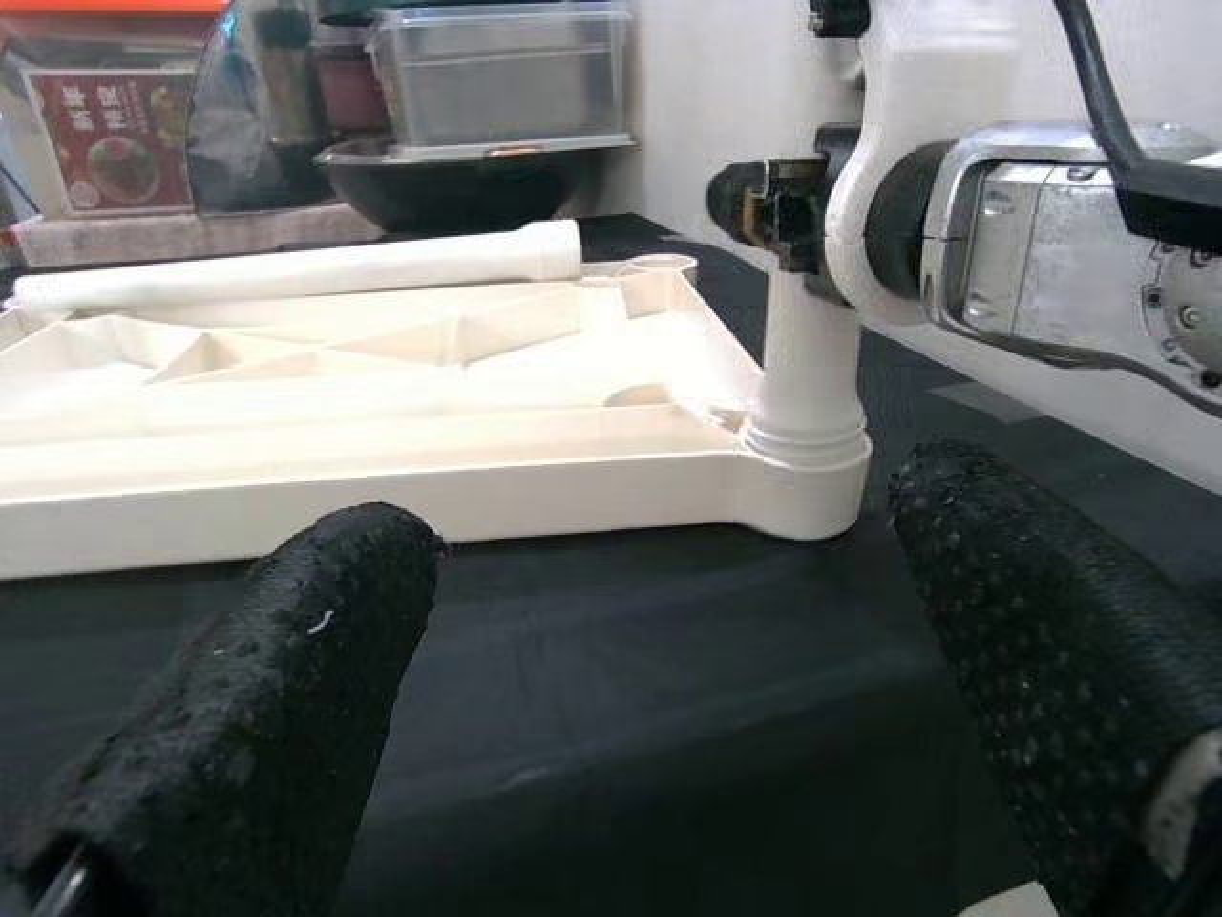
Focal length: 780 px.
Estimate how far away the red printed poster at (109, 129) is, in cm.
100.0
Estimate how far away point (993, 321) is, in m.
0.20
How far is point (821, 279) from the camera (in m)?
0.26
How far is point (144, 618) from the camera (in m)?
0.28
